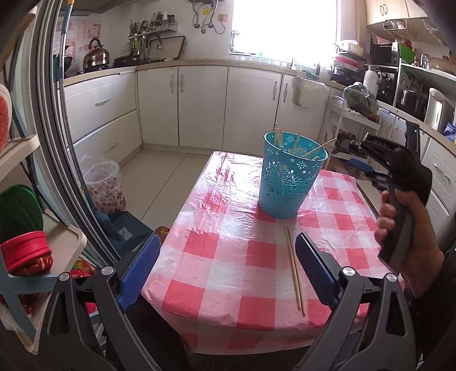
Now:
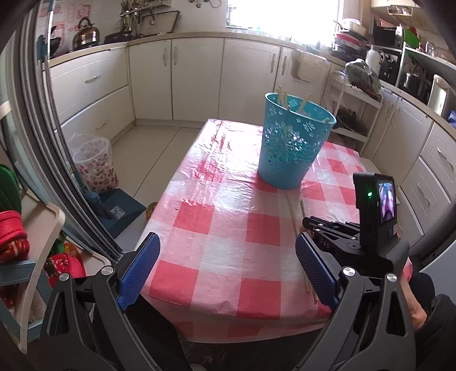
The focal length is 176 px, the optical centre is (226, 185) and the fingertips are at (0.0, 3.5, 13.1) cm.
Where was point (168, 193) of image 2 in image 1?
[178, 222]
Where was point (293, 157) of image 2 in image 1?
[288, 192]
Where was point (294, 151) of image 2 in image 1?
[289, 186]
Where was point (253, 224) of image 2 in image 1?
[253, 250]
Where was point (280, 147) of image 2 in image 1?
[277, 183]
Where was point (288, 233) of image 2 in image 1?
[284, 259]
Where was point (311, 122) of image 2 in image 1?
[304, 161]
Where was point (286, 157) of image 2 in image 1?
[282, 191]
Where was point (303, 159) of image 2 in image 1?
[298, 193]
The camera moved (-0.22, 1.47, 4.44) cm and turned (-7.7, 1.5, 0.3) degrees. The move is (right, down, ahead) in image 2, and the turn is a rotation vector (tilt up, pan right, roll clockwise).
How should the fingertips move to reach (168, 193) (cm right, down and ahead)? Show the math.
Same point in image 1: (178, 222)
Lens distortion: small
With the camera's turn undone = (178, 222) rotated by (7.7, -1.5, -0.3) degrees = (174, 198)
Shift in x = 174 - 168 = 6 px, too small to triangulate
Depth by eye ~ 29.3 cm
Right of the camera ~ -10.0 cm
Down from the camera ~ 1.4 cm
From the fingertips = (right, down, depth) - fingertips = (-10.0, 1.4, 29.3) - (0.0, 3.5, 13.1) = (-10.0, -2.1, 16.2) cm
Would closing now pinch that exact spot? no
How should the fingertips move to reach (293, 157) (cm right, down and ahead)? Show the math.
Same point in image 1: (288, 192)
Lens distortion: too large to triangulate
Depth by eye ~ 28.1 cm
Right of the camera ~ 11.2 cm
Down from the camera ~ -4.7 cm
From the fingertips = (right, down, depth) - fingertips = (11.2, -4.7, 28.1) - (0.0, 3.5, 13.1) = (11.2, -8.2, 15.0) cm
Would closing now pinch that exact spot? no
